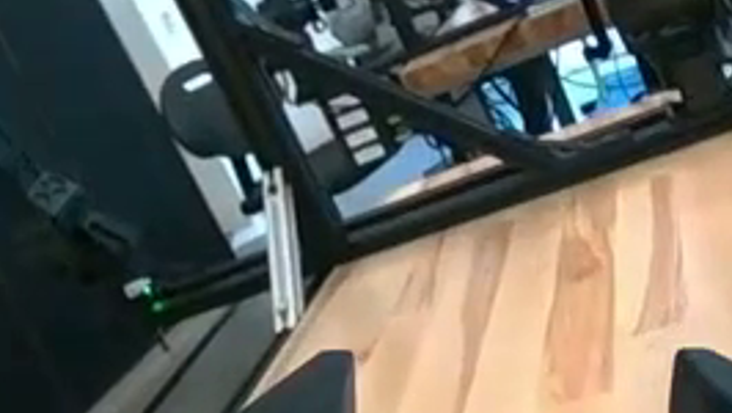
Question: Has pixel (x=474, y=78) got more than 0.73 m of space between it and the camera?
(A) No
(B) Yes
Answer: B

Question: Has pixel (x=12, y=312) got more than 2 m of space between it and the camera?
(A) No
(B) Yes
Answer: B

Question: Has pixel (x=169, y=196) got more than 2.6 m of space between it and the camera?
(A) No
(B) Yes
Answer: B

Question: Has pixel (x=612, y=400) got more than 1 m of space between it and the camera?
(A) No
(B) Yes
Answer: A

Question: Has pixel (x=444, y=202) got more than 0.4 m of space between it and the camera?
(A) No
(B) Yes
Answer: B

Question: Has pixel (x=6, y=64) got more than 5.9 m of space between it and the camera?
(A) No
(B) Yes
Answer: A

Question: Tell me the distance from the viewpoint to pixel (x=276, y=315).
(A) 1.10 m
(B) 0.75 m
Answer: B

